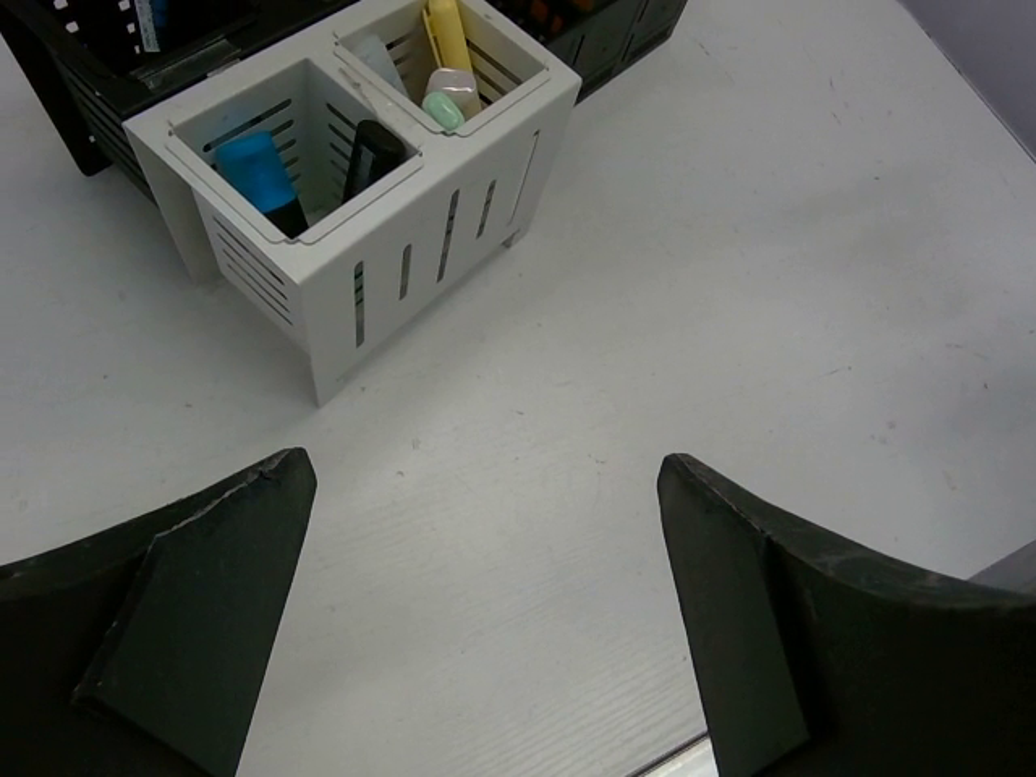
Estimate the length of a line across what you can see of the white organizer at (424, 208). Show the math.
True size ≈ 15.0 cm
Edge pixels: (275, 47), (465, 271)
Apparent size = √((465 − 275)² + (271 − 47)²) = 294 px
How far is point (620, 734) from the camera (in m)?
0.328
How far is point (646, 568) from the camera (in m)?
0.365
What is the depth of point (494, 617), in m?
0.338
